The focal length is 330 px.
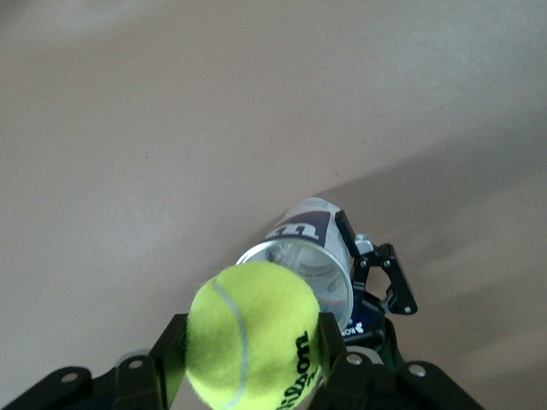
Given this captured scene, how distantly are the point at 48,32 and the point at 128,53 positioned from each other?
11.2 cm

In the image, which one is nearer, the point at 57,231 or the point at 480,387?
the point at 480,387

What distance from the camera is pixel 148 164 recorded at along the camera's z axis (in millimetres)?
422

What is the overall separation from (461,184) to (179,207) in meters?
0.336

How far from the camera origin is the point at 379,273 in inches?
15.59

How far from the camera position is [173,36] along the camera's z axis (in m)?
0.387

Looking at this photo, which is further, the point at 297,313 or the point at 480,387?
the point at 480,387

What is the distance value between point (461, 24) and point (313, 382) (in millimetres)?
371

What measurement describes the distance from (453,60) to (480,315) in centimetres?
29.1

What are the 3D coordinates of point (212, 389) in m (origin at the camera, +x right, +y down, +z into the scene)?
(-0.026, 0.076, 0.135)

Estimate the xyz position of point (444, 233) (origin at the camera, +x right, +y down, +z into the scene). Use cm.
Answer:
(19.4, 3.1, 37.6)

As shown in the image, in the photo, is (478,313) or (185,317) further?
(478,313)

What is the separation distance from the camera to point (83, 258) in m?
0.465

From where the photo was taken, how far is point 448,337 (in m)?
0.397

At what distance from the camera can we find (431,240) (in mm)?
380

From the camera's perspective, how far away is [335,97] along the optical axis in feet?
1.213

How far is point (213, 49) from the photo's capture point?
383 mm

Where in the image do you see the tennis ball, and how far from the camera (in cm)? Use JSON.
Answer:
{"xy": [252, 334], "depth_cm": 13.6}
